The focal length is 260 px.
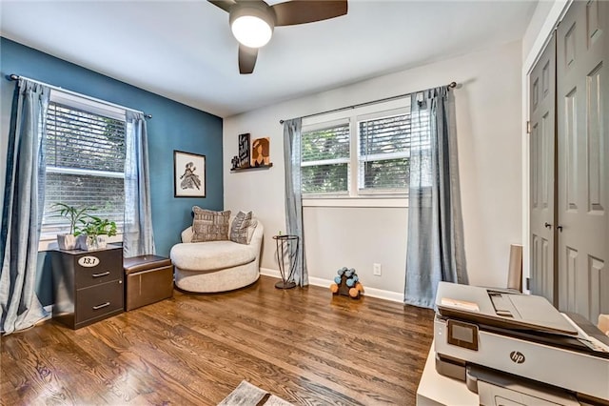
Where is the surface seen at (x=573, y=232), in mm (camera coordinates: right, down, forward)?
(1324, 143, 1278)

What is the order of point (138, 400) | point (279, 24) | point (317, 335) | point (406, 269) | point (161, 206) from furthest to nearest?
point (161, 206) > point (406, 269) > point (317, 335) > point (279, 24) > point (138, 400)

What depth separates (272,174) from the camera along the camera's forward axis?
147 inches

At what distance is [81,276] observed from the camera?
226 centimetres

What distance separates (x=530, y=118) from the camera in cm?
203

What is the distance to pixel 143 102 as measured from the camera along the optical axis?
126 inches

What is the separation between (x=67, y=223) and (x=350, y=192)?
2.98 meters

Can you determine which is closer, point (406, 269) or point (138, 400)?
point (138, 400)

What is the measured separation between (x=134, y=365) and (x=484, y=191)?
311 cm

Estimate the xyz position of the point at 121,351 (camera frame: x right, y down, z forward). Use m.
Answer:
(-1.32, 1.07, 1.87)

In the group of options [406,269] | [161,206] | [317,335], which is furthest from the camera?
[161,206]

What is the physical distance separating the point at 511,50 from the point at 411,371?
274 centimetres

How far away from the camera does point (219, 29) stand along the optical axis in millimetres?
2066

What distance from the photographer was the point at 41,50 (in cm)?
236

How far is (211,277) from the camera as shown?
303cm

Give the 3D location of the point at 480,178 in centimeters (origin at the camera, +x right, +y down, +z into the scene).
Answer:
(165, -23, 243)

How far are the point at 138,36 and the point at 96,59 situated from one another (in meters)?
0.72

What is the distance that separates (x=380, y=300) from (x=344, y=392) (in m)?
1.50

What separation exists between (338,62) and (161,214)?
113 inches

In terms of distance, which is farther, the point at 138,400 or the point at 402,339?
the point at 402,339

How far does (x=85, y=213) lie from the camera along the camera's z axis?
2.71 meters

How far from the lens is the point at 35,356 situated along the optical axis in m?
1.80
